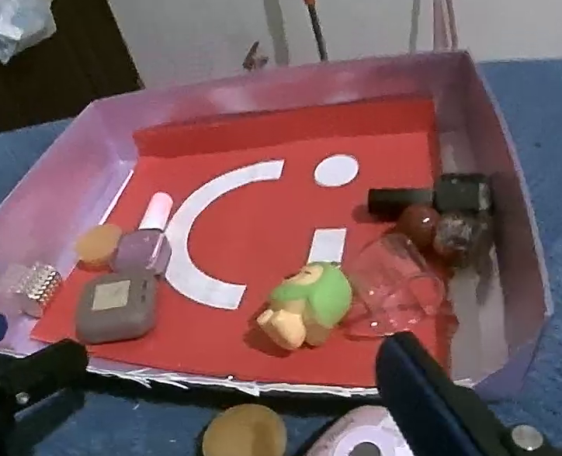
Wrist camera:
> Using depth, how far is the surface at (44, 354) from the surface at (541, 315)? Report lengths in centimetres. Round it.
about 19 cm
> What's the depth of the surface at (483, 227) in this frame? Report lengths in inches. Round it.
about 9 in
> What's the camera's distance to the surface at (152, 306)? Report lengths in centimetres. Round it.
about 27 cm
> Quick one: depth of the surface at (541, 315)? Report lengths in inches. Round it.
about 6 in
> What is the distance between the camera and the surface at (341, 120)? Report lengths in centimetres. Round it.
about 35 cm
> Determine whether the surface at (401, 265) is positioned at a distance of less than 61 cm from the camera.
yes
